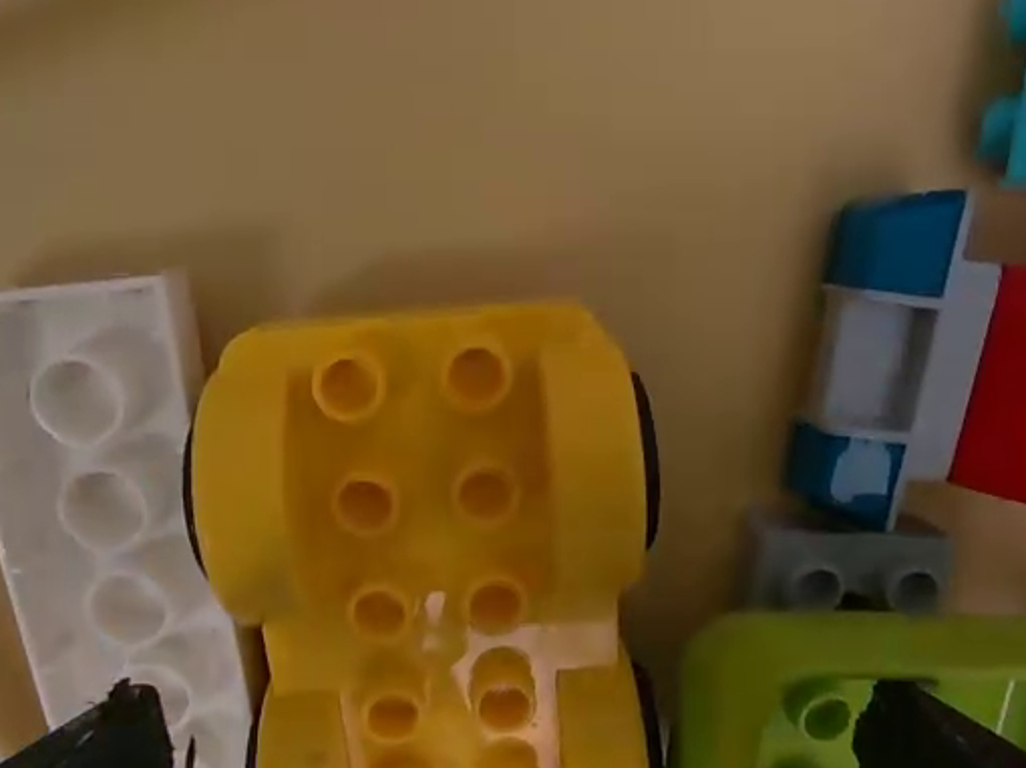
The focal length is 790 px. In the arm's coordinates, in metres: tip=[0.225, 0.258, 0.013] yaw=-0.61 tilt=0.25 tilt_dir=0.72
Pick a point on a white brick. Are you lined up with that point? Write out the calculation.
White brick: at (111, 557)
Where the gripper would land: (496, 664)
Error right in the picture ≈ -0.055 m
Error up in the picture ≈ 0.014 m
Picture right, in the arm's axes = (cos(yaw), sin(yaw)) = (cos(-0.61), sin(-0.61)) = (0.820, -0.573)
Picture up, in the arm's axes = (-sin(yaw), cos(yaw)) = (0.573, 0.820)
Move = error right × picture right + error up × picture up = -0.055 × (0.820, -0.573) + 0.014 × (0.573, 0.820) = (-0.037, 0.043) m
Target = tip + move = (0.225, 0.258) + (-0.037, 0.043) = (0.188, 0.301) m
Length of the move = √((-0.037)² + 0.043²) = 0.057 m
Lined up (within 0.02 m)? 0.057 ≥ 0.02, so no
